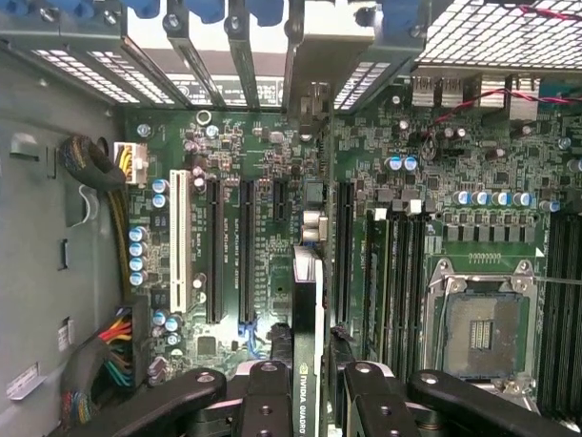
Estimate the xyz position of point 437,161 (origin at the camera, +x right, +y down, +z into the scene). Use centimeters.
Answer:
(9.4, -3.7, 24.1)

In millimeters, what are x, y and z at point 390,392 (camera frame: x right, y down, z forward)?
(25, 43, 92)

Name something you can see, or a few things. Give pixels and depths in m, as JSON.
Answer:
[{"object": "motherboard", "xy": [226, 152], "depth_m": 0.235}, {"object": "processor socket", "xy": [482, 331], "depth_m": 0.249}, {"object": "gpu", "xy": [307, 304], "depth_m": 0.131}]

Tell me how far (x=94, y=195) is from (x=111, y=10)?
0.344 feet

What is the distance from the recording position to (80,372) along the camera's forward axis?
0.175 meters

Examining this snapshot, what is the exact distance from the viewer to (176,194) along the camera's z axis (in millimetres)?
223

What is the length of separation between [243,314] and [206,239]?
0.054m

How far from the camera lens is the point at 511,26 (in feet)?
0.491

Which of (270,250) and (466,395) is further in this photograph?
(270,250)

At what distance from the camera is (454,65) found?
0.201m

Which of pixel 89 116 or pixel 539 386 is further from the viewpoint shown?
pixel 539 386

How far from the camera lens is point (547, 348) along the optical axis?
0.825ft

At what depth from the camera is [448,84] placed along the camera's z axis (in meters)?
0.221

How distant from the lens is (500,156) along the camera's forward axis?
232mm

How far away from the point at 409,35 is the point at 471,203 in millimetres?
150

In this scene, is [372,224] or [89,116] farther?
[372,224]

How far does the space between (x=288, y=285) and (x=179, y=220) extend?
0.259ft

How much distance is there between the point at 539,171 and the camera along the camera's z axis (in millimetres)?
245
